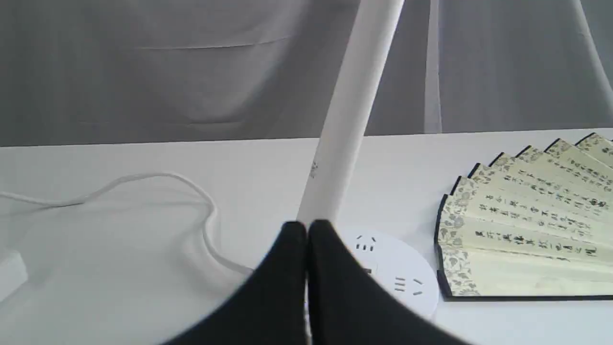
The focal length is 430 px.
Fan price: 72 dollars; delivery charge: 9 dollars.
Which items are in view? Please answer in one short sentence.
In view are a pleated fan, a white pole, a round white base, a white cable and part of a dark gripper.

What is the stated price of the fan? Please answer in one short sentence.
The stated price of the fan is 72 dollars.

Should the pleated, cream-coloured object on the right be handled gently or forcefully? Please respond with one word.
Gently

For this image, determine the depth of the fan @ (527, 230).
454 mm

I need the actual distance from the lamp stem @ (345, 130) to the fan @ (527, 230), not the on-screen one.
275 mm

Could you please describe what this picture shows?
The picture shows a white tabletop before a grey backdrop, with a slanted white pole near a round white base, a white cable and a pleated cream fan with dark edging, while a dark gripper is visible in the foreground.

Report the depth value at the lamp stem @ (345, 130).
300 mm

